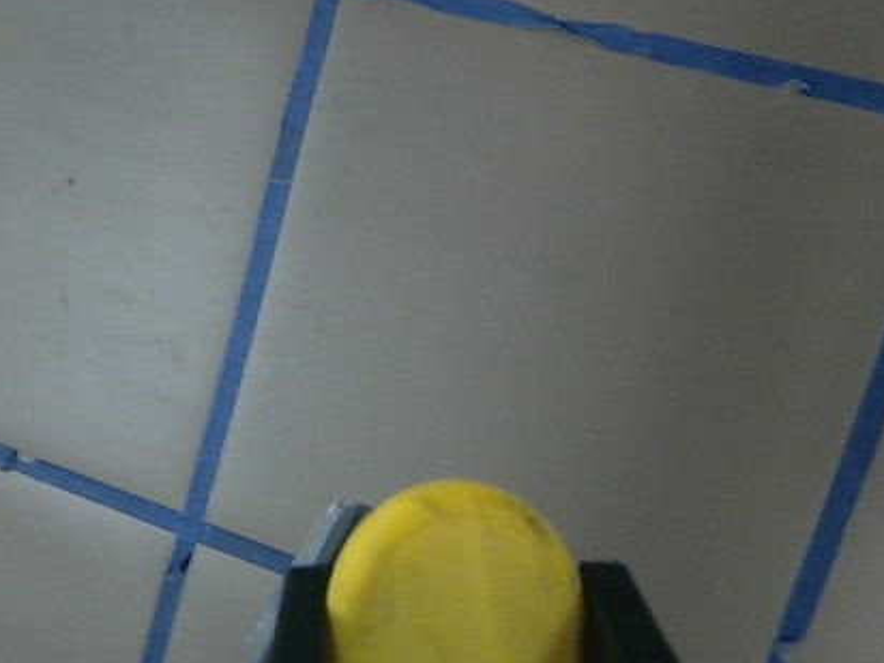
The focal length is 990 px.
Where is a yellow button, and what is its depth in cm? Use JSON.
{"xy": [455, 591], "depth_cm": 14.2}
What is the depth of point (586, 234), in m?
0.377
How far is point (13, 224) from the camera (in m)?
0.441
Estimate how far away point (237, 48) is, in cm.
40.7
